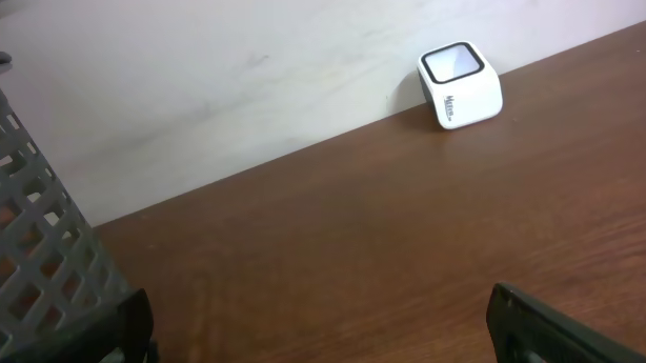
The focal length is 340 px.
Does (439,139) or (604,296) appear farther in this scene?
(439,139)

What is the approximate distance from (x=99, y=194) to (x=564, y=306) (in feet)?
2.373

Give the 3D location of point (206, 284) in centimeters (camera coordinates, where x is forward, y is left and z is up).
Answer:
(39.3, 13.4, -11.9)

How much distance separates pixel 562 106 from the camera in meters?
0.444

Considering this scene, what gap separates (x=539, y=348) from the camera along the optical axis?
71mm

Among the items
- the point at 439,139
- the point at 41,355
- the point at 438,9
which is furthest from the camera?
the point at 438,9

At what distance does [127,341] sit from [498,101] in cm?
50.5

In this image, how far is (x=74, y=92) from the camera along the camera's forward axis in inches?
21.64

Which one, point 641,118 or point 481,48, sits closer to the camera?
point 641,118

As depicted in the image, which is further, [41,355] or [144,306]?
[144,306]

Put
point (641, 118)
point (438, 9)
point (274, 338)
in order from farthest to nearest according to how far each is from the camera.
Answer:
point (438, 9), point (641, 118), point (274, 338)

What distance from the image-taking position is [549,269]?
260mm

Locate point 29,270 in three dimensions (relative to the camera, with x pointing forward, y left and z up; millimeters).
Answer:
(215, 187, -57)

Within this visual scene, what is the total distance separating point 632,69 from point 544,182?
27.2cm

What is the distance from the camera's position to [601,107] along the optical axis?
16.21 inches

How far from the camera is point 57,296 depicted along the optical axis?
227 mm

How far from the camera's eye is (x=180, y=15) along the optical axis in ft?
1.672

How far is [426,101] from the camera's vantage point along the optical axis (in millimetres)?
592

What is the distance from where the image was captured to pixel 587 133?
0.382m

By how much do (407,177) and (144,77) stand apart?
1.450 ft

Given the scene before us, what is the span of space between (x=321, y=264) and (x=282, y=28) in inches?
14.67

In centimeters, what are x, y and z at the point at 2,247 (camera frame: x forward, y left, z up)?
(20.2, 19.2, -4.0)

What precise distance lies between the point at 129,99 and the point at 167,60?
96mm
